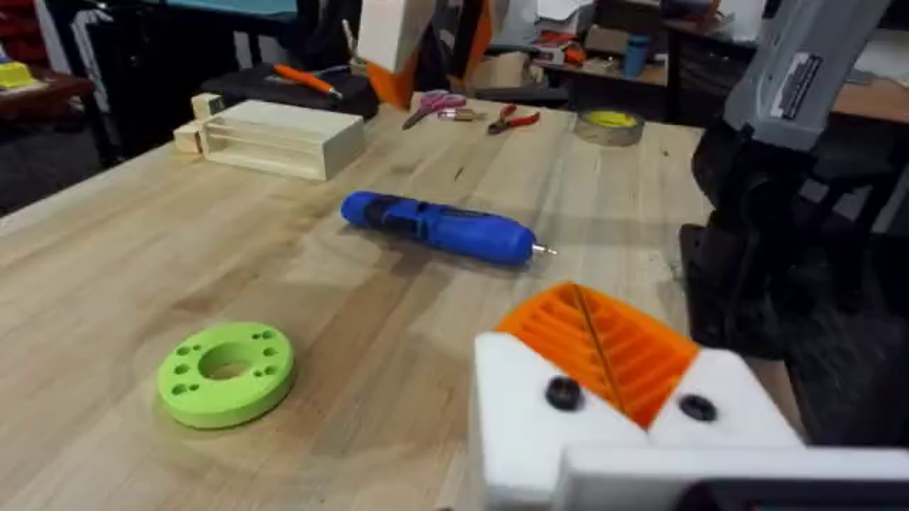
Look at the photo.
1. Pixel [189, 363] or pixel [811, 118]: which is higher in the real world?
Pixel [811, 118].
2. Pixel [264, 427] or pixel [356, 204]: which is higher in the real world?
Pixel [356, 204].
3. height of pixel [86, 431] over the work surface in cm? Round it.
Approximately 0 centimetres.
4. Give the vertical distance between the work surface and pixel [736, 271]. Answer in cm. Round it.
Approximately 4 centimetres.
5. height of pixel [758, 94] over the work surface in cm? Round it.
Approximately 18 centimetres.
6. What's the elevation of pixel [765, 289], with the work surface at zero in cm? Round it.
Approximately 3 centimetres.
